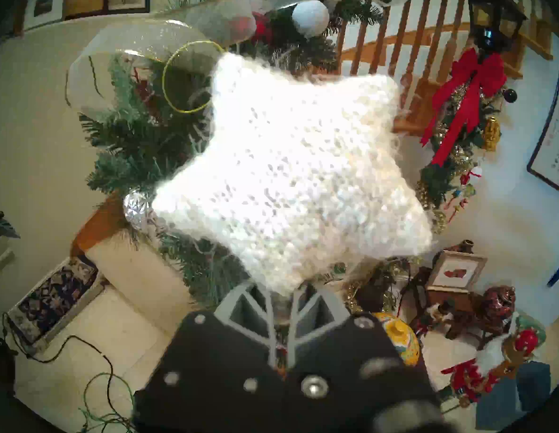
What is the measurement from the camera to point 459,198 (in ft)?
3.06

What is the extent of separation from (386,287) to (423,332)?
747 mm

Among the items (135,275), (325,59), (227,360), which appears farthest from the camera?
(135,275)

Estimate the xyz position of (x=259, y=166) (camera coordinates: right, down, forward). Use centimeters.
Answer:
(-0.7, -1.6, 7.5)

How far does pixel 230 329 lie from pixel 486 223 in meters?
1.52

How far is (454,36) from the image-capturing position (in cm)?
73.7

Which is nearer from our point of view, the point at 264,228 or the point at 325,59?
the point at 264,228

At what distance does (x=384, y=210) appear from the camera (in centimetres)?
8.3

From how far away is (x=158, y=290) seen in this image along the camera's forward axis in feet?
4.27

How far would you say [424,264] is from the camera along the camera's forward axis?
1.41 metres

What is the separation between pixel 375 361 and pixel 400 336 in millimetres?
497

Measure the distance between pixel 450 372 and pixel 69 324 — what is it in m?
1.81

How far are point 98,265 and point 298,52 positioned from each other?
162.6 centimetres

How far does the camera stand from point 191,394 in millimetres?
49

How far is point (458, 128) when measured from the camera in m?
0.69

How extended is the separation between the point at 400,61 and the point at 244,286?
1070mm

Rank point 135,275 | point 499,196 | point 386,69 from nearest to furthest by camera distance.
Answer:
point 386,69, point 499,196, point 135,275

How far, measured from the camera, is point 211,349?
0.06 meters

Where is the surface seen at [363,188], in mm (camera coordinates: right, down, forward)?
(29, -10, 79)

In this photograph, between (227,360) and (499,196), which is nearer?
(227,360)

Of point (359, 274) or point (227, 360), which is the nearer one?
point (227, 360)

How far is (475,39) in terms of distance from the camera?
0.59 meters

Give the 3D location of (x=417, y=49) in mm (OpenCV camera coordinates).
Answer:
(538, -651, 760)
